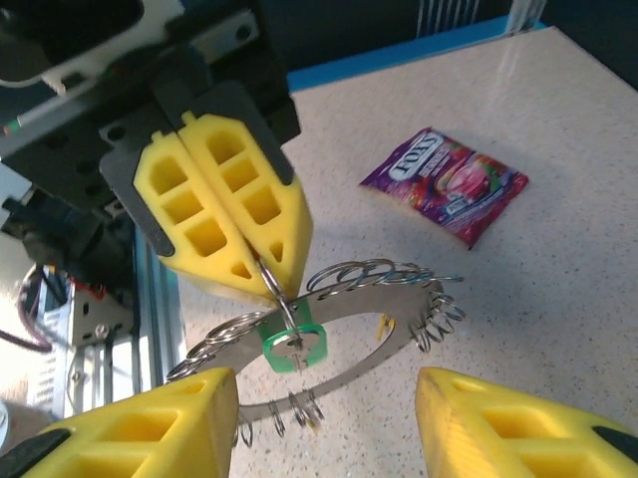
**Question:** If you measured the shiny purple packet with a tape, what would you get along its longest side?
**Answer:** around 0.161 m

